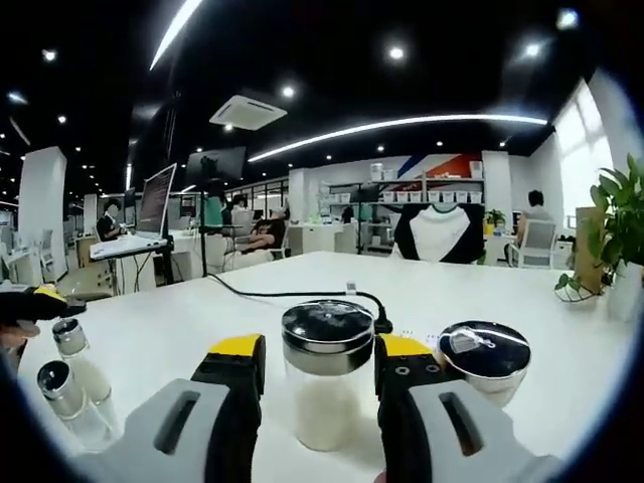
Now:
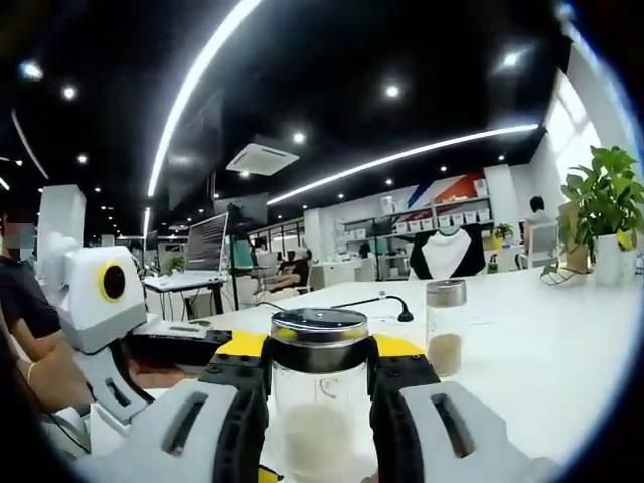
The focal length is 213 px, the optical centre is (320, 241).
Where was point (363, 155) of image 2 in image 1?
[355, 119]
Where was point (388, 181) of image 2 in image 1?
[380, 148]
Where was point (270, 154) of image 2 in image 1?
[256, 108]
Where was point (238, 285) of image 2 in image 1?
[208, 244]
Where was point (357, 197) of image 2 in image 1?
[345, 161]
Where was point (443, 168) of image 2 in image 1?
[439, 143]
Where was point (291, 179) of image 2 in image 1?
[277, 136]
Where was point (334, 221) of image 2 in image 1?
[319, 183]
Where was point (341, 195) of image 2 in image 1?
[329, 157]
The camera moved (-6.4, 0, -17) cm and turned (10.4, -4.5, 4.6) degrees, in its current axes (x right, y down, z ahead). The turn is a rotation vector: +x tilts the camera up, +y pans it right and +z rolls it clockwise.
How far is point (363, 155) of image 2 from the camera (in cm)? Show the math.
Match in image 1: (355, 119)
Lens distortion: too large to triangulate
Depth ~ 394.2 cm
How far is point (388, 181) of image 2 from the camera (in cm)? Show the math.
Match in image 1: (380, 148)
Lens distortion: too large to triangulate
Depth ~ 523.1 cm
